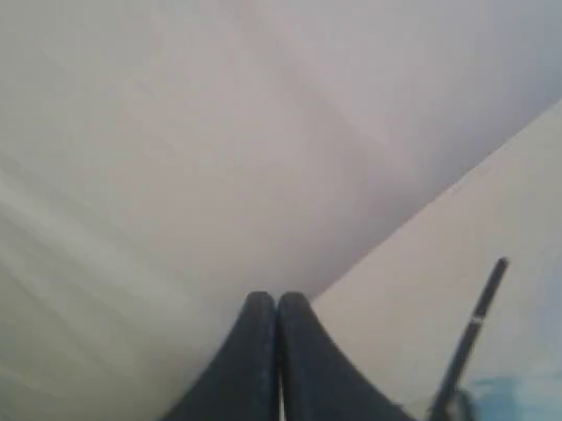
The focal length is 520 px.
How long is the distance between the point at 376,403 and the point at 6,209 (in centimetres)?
128.6

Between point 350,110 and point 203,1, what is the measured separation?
0.939 ft

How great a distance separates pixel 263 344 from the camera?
99 mm

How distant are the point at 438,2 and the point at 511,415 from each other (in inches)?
21.21

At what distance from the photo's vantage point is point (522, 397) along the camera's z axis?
15.83 inches

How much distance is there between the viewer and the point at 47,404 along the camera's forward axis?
1.616m

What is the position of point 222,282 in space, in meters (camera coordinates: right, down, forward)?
(-0.125, 0.154, 1.109)

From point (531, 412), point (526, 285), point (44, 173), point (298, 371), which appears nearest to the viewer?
point (298, 371)

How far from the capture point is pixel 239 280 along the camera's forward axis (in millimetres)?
1091

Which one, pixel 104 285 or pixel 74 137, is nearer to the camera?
pixel 74 137

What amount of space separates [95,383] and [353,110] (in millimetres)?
1118

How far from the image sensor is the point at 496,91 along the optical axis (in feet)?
2.463

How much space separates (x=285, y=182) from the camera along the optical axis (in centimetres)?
92.9

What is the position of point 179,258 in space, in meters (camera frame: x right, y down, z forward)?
(-0.218, 0.102, 1.108)

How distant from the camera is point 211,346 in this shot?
1231 millimetres

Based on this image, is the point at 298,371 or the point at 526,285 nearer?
the point at 298,371

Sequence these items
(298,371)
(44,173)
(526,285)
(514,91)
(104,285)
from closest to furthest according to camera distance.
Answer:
1. (298,371)
2. (526,285)
3. (514,91)
4. (44,173)
5. (104,285)

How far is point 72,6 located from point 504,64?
691mm

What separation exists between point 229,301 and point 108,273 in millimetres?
301

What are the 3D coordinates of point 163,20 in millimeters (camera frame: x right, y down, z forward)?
(-192, -310, 832)

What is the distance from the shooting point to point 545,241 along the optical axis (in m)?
0.497

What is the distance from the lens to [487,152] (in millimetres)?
801

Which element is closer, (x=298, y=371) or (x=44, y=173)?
(x=298, y=371)
